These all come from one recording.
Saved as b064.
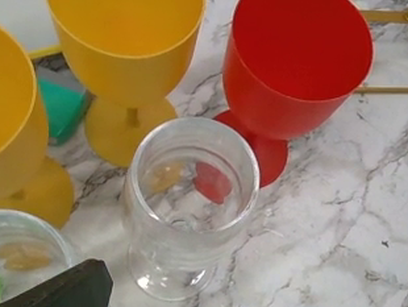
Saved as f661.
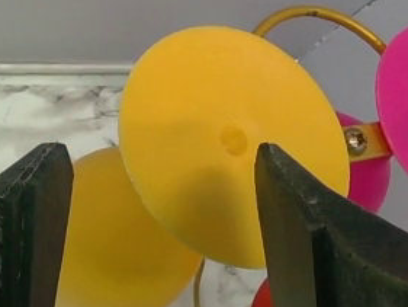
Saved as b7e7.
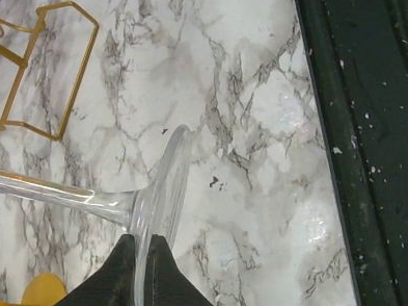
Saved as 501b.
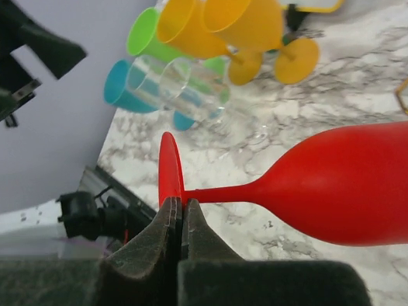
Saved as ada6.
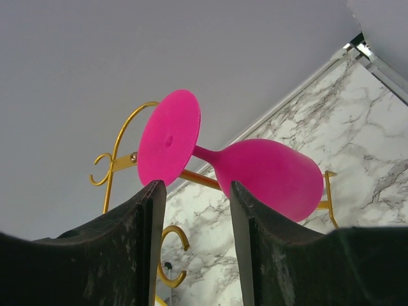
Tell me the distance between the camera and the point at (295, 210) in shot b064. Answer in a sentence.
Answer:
The distance from the camera to the point at (295, 210) in shot b064 is 43 cm.
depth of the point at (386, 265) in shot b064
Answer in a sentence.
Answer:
The camera sees the point at (386, 265) in shot b064 at a depth of 42 cm.
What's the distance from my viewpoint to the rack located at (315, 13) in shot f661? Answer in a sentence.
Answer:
The depth of the rack located at (315, 13) in shot f661 is 21 cm.
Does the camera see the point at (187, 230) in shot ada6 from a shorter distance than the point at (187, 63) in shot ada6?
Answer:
no
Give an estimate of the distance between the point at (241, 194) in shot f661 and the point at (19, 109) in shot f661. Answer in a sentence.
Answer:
A straight line from the point at (241, 194) in shot f661 to the point at (19, 109) in shot f661 would be 38 cm long.
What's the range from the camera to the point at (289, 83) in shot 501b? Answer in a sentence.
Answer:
From the lens, the point at (289, 83) in shot 501b is about 47 cm away.
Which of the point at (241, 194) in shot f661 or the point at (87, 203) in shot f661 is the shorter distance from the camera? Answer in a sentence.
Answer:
Between the point at (87, 203) in shot f661 and the point at (241, 194) in shot f661, the nearer to the camera turns out to be the point at (241, 194) in shot f661.
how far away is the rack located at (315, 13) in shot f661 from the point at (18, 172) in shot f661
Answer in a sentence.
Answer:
Measured point to point, the point at (18, 172) in shot f661 and the rack located at (315, 13) in shot f661 are 13 cm apart.
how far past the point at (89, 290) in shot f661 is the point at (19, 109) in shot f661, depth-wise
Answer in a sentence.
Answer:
Taking the point at (89, 290) in shot f661 as the reference, the point at (19, 109) in shot f661 is farther away by 26 cm.
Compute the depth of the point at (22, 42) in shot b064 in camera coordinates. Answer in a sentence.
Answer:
Looking through the camera, the point at (22, 42) in shot b064 is about 42 cm away.
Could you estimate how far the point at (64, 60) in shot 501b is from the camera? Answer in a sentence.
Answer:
From the lens, the point at (64, 60) in shot 501b is about 33 cm away.
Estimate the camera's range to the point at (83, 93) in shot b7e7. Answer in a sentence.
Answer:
The estimated depth of the point at (83, 93) in shot b7e7 from the camera is 47 cm.
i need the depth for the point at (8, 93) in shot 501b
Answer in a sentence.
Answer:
The point at (8, 93) in shot 501b lies at roughly 25 cm from the camera.
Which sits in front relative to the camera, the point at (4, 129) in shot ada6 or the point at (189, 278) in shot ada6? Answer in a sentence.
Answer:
Of the point at (4, 129) in shot ada6 and the point at (189, 278) in shot ada6, the lower depth value goes to the point at (4, 129) in shot ada6.
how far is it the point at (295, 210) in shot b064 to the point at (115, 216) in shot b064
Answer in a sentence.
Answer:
The vector from the point at (295, 210) in shot b064 to the point at (115, 216) in shot b064 has a length of 15 cm.
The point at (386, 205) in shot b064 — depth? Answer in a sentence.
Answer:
The point at (386, 205) in shot b064 is at a depth of 44 cm.
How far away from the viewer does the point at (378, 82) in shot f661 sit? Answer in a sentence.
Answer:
The point at (378, 82) in shot f661 has a depth from the camera of 21 cm.
